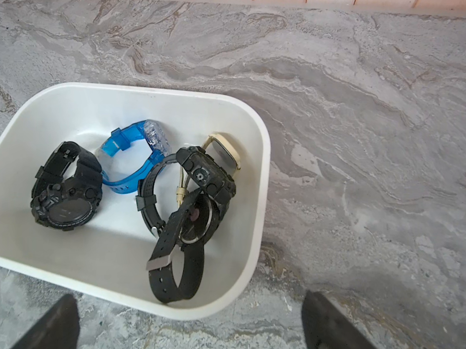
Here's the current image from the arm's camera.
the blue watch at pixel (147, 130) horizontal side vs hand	left
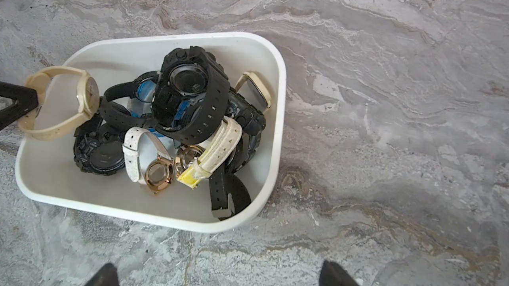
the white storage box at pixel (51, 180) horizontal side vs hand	left
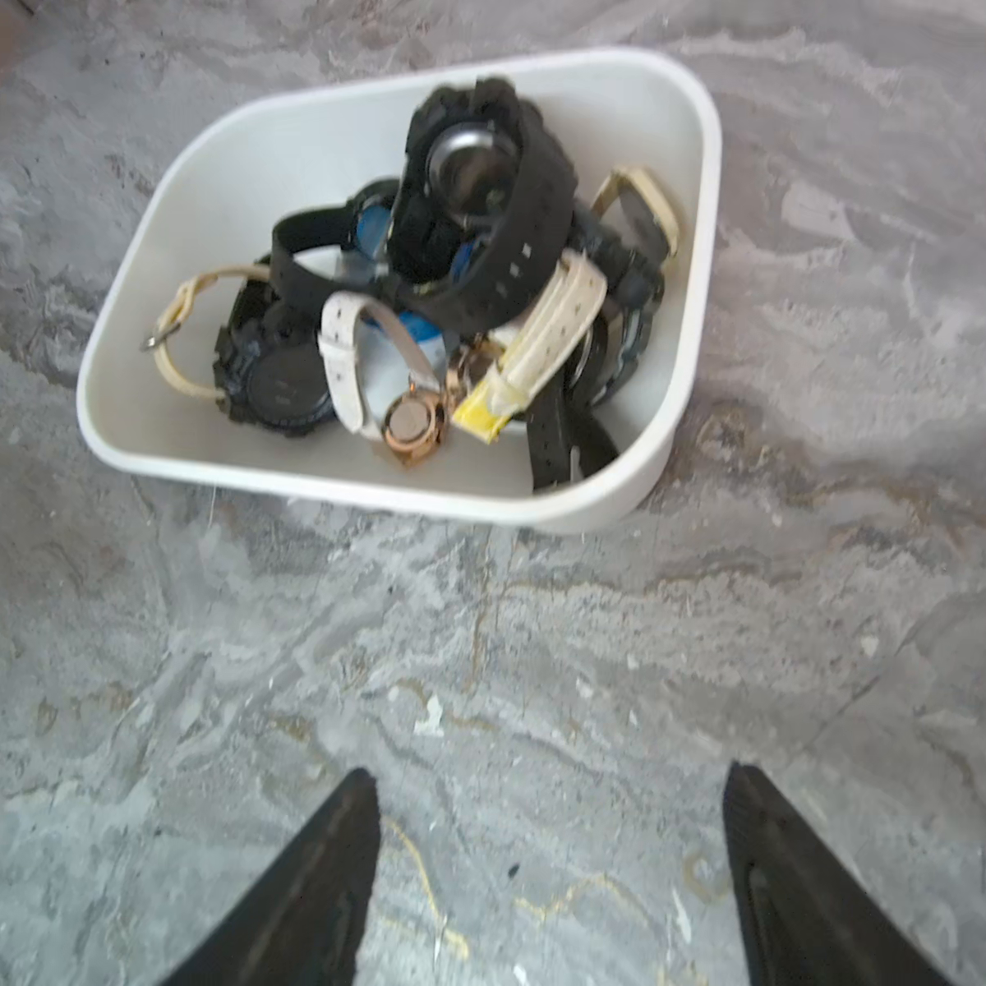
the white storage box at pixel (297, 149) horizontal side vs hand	left
